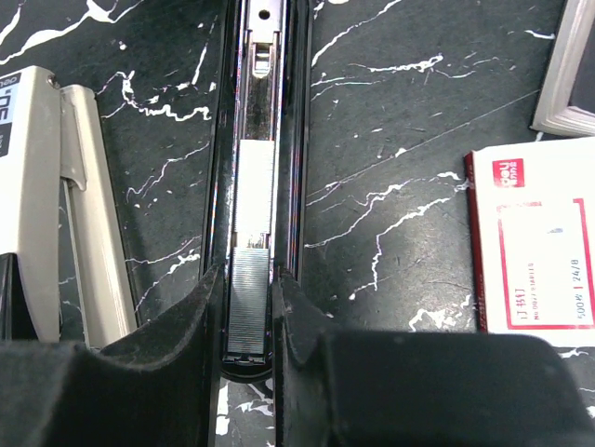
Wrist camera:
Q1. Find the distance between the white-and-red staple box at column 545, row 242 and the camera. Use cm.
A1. It's 13.9 centimetres away.

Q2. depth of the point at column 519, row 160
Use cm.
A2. Close to 14.2 centimetres.

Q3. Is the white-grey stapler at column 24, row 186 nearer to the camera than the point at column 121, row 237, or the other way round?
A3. Going with the white-grey stapler at column 24, row 186.

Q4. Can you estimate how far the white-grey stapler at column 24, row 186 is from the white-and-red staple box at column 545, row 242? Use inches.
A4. Best guess: 7.0 inches.

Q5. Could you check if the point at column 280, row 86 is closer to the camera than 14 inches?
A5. yes

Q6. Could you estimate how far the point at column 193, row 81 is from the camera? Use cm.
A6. Close to 17.6 centimetres.

